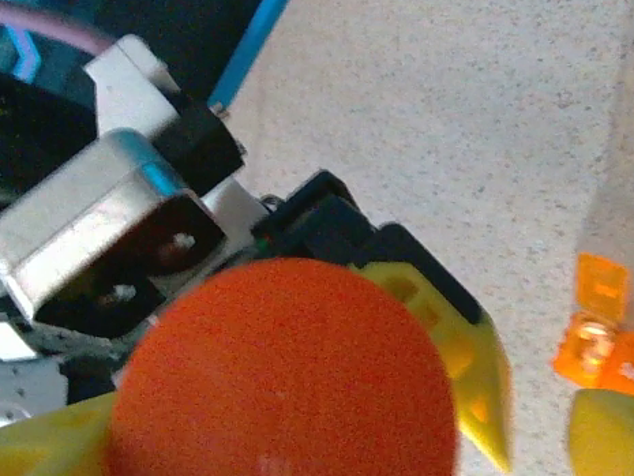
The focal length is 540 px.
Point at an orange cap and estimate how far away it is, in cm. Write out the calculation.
Location: (284, 412)
Opposite edges: (117, 400), (450, 400)
Size in pixels = 450 - 117 = 333 px
Actual size ~ 4.5 cm
Depth = focal length * actual size / size in pixels = 540 * 4.5 / 333 = 7.3 cm
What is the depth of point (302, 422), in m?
0.068
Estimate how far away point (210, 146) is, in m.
0.128
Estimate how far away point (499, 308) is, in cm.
36.5
